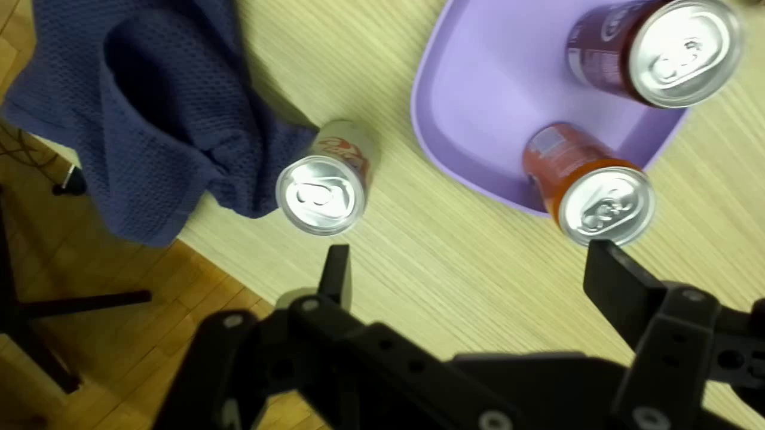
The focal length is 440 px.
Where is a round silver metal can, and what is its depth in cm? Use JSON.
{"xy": [606, 211], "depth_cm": 25.1}
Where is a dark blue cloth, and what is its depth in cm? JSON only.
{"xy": [131, 90], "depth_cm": 30.0}
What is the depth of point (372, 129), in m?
0.350
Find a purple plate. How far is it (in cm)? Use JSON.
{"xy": [498, 88], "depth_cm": 32.8}
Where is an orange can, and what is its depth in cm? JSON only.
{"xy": [596, 190], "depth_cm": 24.6}
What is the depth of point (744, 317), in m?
0.116
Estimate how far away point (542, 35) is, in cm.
31.3
